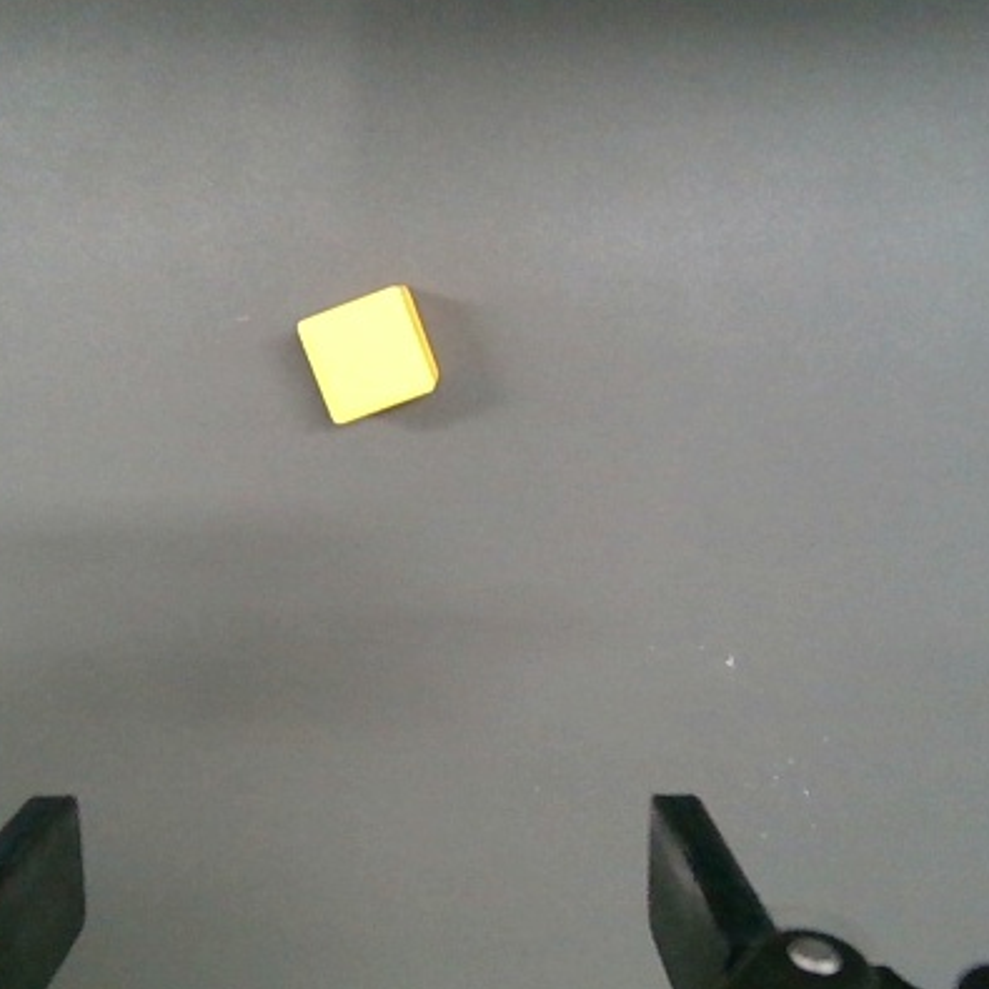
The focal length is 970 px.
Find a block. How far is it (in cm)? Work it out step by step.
Pixel: (366, 346)
Opposite edges: (316, 374), (424, 334)
Size in the image = sqrt((424 - 316)^2 + (374 - 334)^2) = 115 px
Actual size: about 5.2 cm
Depth = focal length * actual size / size in the image = 970 * 5.2 / 115 = 43.9 cm
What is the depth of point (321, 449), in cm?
50.4
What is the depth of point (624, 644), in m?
0.513
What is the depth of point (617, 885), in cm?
54.2
